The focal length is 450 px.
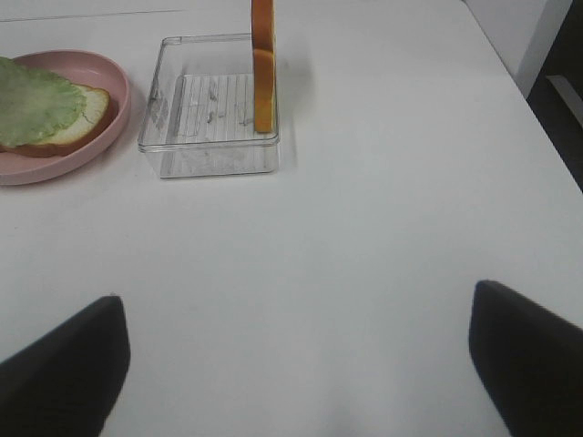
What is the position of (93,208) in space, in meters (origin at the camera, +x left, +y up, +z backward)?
(0.187, -0.005, -0.433)

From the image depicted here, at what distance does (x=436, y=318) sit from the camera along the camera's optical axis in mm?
351

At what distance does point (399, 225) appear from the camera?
40.9 centimetres

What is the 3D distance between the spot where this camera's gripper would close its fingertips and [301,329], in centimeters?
23.8

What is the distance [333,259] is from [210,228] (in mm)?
116

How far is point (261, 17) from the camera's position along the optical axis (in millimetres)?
406

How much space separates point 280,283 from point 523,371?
0.28 meters

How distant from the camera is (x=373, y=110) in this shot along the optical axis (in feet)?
1.69

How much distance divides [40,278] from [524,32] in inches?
21.85

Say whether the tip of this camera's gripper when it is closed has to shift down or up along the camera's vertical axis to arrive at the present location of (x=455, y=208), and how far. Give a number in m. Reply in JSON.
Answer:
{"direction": "up", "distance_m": 0.026}

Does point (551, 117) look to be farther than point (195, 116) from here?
Yes

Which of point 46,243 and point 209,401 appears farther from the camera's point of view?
point 46,243

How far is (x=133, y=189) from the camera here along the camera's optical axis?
0.45 m

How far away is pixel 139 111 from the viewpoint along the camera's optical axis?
1.728ft

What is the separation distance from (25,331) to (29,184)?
0.16 metres

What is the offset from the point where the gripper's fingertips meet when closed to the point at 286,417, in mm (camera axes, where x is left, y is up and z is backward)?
(4, -113, -188)

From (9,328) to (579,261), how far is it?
1.509ft

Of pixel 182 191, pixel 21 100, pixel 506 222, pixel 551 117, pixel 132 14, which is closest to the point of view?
pixel 506 222

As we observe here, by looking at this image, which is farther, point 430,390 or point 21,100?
point 21,100

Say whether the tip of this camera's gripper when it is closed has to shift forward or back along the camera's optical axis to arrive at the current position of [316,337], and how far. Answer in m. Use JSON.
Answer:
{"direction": "forward", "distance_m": 0.224}

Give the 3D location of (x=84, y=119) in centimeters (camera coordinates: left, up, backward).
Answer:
(21.6, 8.7, -47.9)

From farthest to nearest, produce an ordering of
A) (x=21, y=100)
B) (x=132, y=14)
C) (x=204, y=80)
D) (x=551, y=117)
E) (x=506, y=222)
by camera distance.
(x=551, y=117) > (x=132, y=14) > (x=204, y=80) > (x=21, y=100) > (x=506, y=222)

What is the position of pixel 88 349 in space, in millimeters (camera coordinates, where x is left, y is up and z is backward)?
(43, -31, -98)

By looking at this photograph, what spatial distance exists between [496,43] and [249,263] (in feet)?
1.44

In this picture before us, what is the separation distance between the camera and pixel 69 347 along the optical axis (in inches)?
3.61

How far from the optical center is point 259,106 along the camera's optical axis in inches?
18.24

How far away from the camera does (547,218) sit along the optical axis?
411 millimetres
